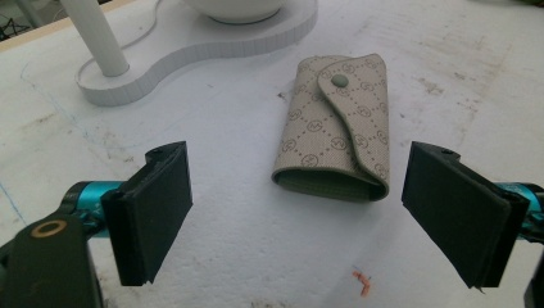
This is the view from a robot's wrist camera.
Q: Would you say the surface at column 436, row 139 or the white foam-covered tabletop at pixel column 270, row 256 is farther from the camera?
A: surface at column 436, row 139
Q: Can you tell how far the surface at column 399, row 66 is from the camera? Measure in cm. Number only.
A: 23.4
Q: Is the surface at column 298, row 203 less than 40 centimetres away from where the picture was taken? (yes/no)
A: yes
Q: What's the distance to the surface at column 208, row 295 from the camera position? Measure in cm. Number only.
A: 12.7
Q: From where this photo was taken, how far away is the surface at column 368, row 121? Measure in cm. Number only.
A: 15.4
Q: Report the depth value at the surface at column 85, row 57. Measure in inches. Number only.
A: 10.0
